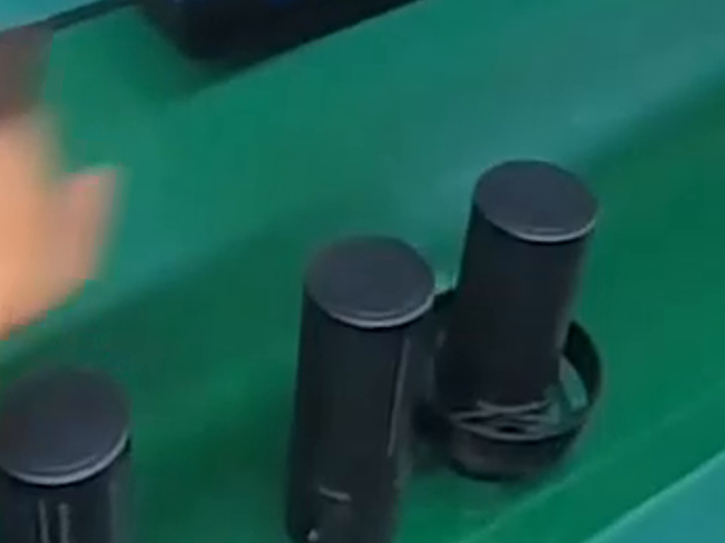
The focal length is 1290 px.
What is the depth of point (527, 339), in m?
0.575
